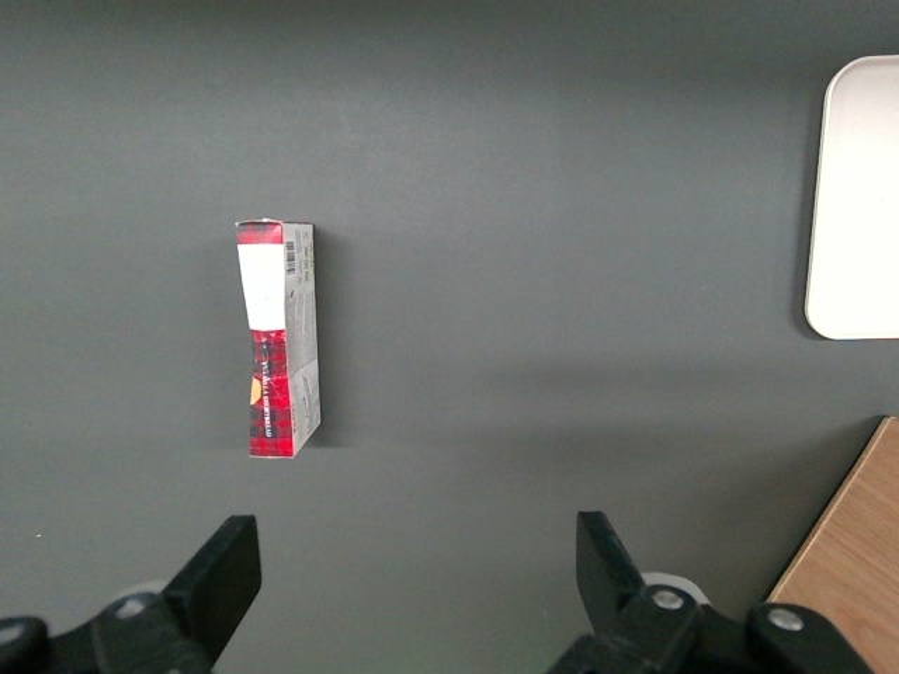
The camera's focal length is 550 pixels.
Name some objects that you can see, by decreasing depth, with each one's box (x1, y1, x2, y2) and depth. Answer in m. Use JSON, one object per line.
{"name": "white tray", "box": [806, 56, 899, 340], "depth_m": 0.547}
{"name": "red and white box", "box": [236, 219, 320, 458], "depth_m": 0.450}

